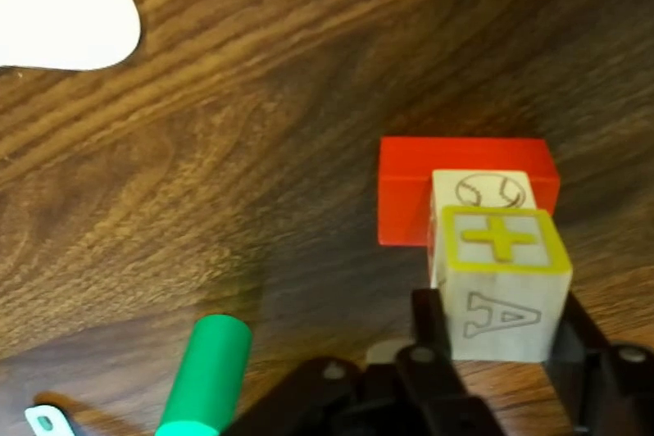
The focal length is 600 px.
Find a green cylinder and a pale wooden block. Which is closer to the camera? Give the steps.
Green cylinder: pixel (206, 387), depth ≈ 24.8 cm
Pale wooden block: pixel (483, 188), depth ≈ 18.3 cm
Comparison: 18.3 < 24.8
Answer: pale wooden block
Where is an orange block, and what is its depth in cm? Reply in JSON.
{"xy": [414, 156], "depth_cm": 20.5}
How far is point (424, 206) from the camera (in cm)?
20.1
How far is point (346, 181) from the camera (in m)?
0.231
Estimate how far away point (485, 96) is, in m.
0.208
